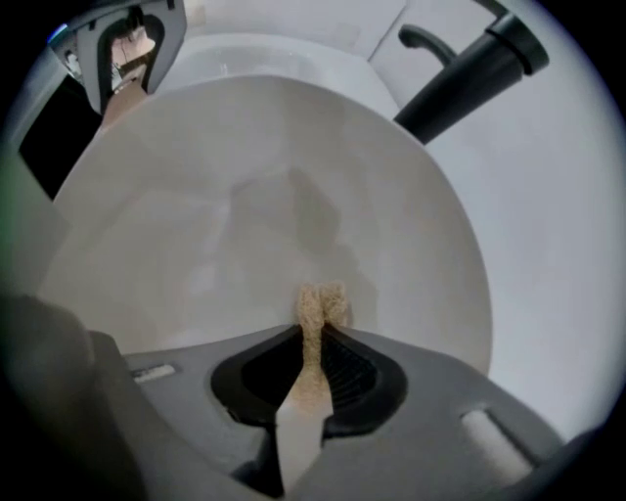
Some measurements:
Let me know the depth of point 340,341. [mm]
81
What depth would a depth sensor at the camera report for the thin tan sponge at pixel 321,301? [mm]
114
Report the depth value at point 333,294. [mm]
117
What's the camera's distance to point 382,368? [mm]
49
